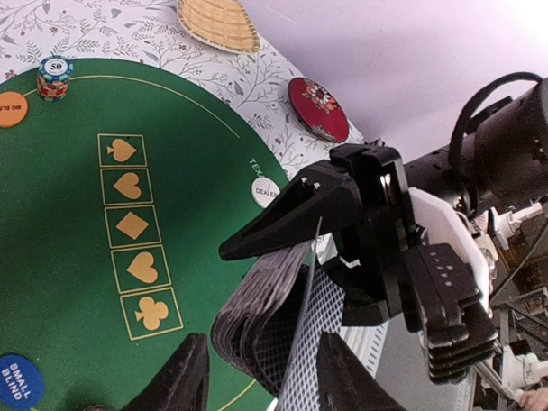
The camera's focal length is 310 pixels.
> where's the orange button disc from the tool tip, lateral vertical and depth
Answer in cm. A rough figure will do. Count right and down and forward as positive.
(-28, -6, 20)
